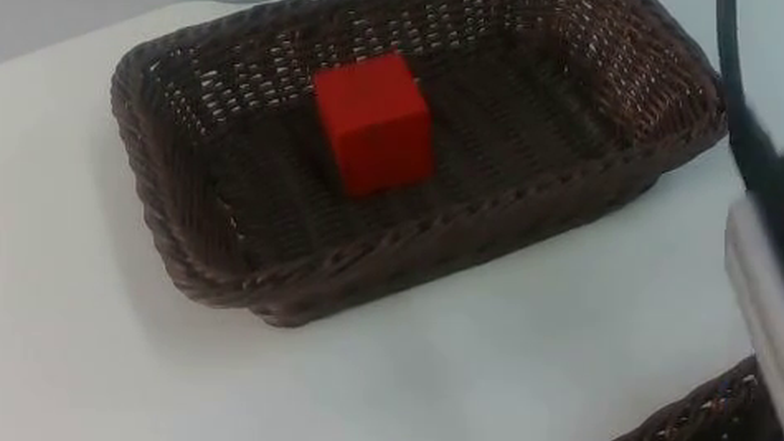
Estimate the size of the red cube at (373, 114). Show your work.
Real size: about 6.8 cm
Edges: (359, 62), (394, 186)
Size in pixels = sqrt((394 - 359)^2 + (186 - 62)^2) = 129 px
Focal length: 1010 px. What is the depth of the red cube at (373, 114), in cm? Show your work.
Depth = focal length * real size / size in pixels = 1010 * 6.8 / 129 = 53.2 cm
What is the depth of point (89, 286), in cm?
53.8
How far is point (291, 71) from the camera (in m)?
0.579
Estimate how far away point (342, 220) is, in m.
0.537
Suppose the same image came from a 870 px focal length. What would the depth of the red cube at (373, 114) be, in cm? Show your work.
Depth = focal length * real size / size in pixels = 870 * 6.8 / 129 = 45.9 cm
